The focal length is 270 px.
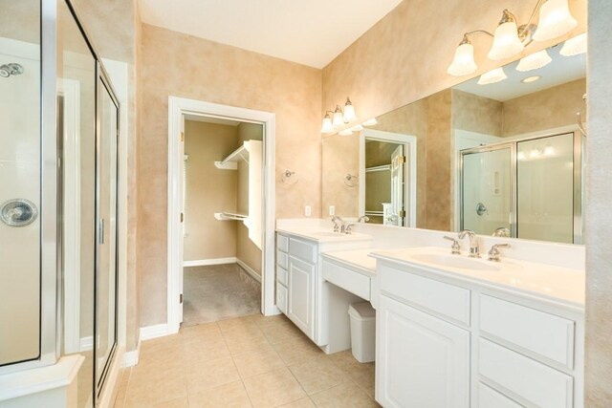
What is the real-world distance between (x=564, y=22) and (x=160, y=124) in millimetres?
2641

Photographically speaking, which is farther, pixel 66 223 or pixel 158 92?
pixel 158 92

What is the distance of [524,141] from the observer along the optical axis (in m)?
1.37

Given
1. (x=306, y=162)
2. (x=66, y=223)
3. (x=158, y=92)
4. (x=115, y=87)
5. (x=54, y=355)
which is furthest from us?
(x=306, y=162)

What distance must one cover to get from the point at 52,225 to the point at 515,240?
6.37 ft

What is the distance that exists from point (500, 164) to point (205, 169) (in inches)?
174

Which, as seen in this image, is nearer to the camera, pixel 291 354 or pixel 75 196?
pixel 75 196

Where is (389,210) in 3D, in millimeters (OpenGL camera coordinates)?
(660, -53, -2143)

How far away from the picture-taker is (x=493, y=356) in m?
0.93

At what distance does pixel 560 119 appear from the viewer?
1243 mm

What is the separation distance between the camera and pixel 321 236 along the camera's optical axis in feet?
7.27

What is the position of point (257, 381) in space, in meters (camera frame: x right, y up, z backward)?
(-0.31, -1.13, -1.72)

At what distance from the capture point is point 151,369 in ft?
6.12

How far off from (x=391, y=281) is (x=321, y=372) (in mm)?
947

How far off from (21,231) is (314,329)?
5.89 ft

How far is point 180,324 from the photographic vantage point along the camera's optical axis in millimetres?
2477

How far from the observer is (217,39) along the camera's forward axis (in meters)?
2.52

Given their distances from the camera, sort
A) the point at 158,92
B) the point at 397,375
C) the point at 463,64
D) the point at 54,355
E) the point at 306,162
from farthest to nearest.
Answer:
the point at 306,162, the point at 158,92, the point at 463,64, the point at 397,375, the point at 54,355

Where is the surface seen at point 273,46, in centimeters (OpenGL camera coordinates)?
(-32, 152, -261)

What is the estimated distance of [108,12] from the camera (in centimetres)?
186

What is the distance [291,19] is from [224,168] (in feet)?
10.4

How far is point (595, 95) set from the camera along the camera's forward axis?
60cm

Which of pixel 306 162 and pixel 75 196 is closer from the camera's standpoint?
pixel 75 196
